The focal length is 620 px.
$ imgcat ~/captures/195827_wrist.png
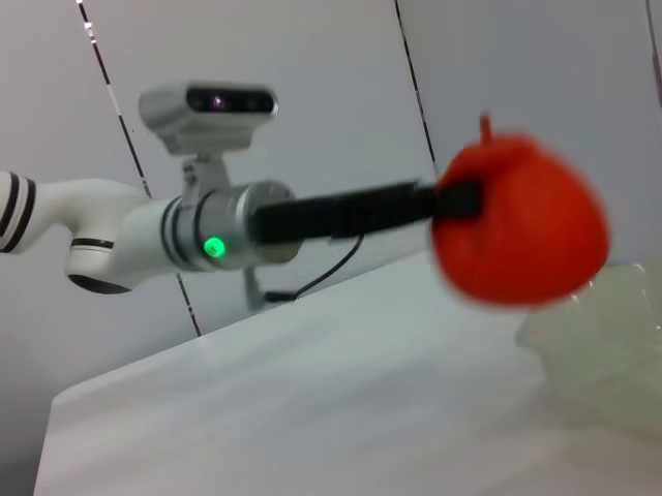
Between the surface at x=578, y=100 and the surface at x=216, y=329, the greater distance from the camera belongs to the surface at x=216, y=329.
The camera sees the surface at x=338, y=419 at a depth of 20.7 inches.
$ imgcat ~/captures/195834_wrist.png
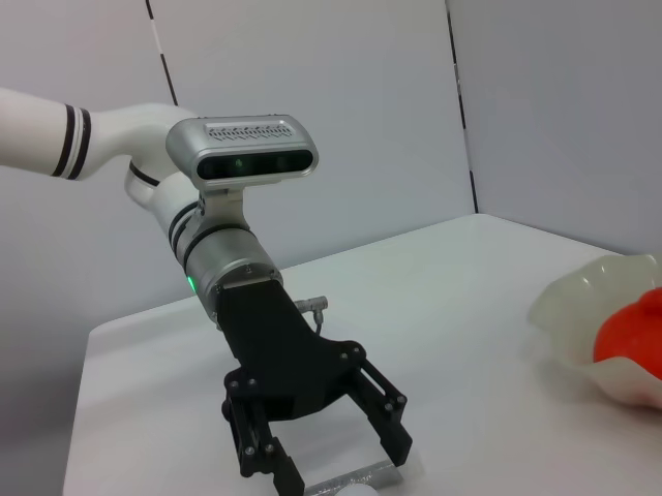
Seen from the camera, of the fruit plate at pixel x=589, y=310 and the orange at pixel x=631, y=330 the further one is the fruit plate.
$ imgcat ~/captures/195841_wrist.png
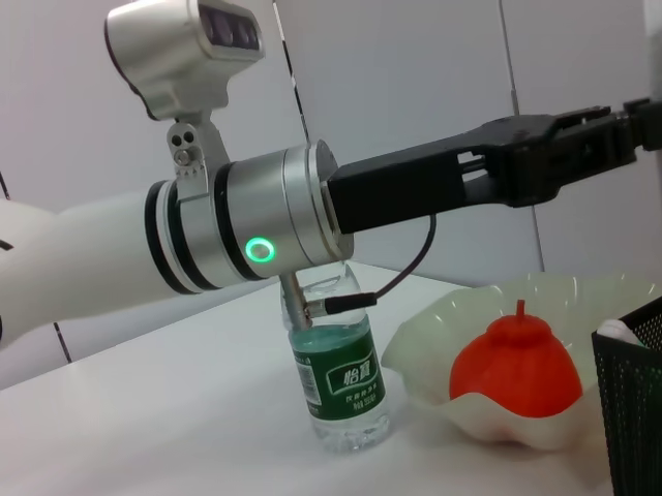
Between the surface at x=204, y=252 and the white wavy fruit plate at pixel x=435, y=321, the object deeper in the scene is the white wavy fruit plate at pixel x=435, y=321.
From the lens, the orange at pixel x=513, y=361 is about 16.2 inches away.
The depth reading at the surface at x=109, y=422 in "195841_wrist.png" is 24.0 inches.
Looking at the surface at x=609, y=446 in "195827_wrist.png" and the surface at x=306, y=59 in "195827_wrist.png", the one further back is the surface at x=306, y=59 in "195827_wrist.png".
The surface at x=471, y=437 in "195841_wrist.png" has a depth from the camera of 17.2 inches.
